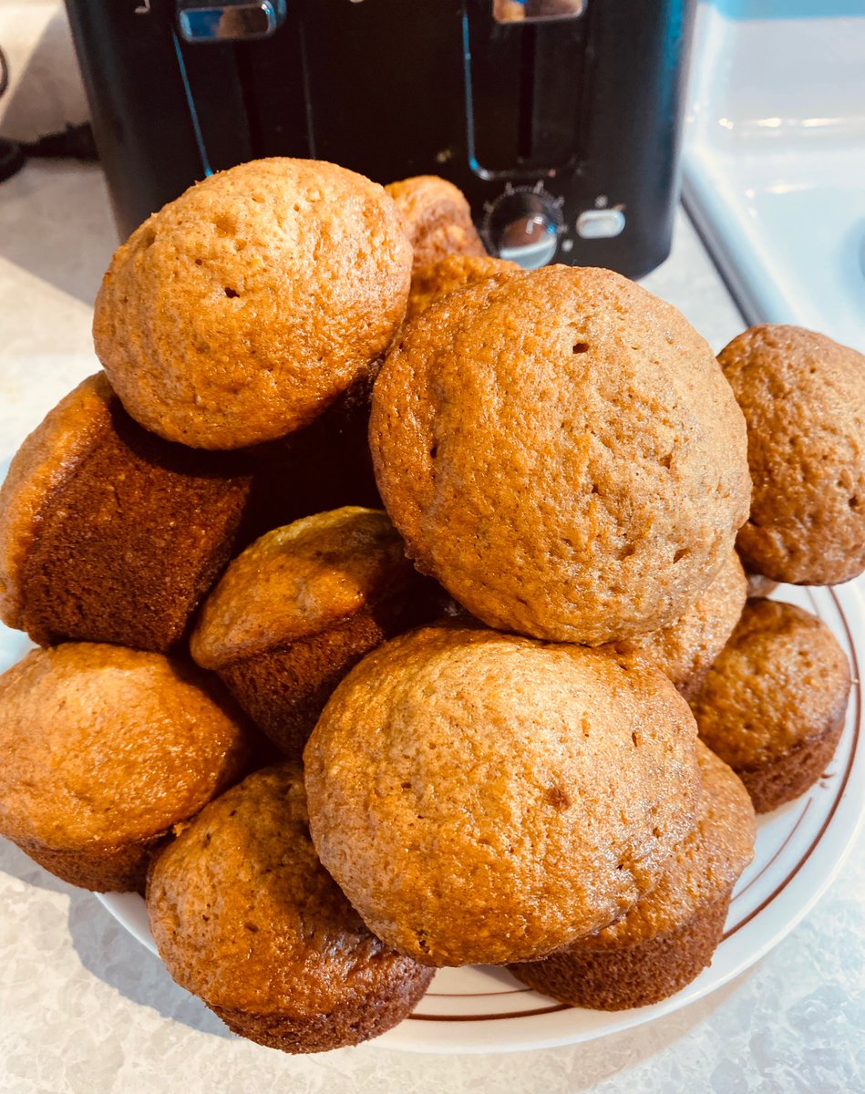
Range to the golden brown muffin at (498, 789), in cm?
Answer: 23.2 cm.
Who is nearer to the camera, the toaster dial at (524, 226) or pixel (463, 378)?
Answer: Pixel (463, 378).
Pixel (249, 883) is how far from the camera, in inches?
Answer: 10.4 in.
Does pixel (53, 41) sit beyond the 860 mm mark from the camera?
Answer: No.
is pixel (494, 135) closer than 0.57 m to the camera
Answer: Yes.
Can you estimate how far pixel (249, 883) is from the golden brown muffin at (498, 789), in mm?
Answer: 65 mm.
